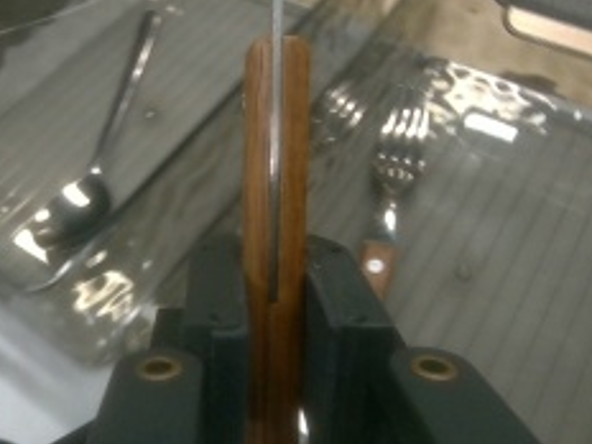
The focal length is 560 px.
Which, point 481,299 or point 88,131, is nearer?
point 481,299

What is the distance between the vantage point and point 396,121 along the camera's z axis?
1.005ft

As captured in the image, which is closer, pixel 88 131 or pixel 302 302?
pixel 302 302

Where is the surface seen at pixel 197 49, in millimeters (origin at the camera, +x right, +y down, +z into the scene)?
(-60, -104, 332)

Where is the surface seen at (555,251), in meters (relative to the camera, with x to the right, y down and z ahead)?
(0.116, 0.014, 0.270)

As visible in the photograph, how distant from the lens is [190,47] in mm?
334

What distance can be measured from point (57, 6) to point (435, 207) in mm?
231

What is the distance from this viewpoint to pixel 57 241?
25.2cm

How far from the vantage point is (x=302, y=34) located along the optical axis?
23.9 centimetres

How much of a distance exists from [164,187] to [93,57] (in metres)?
0.17

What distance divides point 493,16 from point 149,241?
0.22 metres

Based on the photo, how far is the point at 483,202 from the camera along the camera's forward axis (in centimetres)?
28.3

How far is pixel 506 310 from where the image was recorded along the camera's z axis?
0.25m

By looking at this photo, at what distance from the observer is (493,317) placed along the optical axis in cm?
24.9

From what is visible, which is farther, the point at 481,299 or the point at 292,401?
the point at 481,299

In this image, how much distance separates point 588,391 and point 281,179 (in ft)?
0.65

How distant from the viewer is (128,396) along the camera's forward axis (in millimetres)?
61

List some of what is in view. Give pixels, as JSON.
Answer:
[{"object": "knife handle", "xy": [276, 190]}]
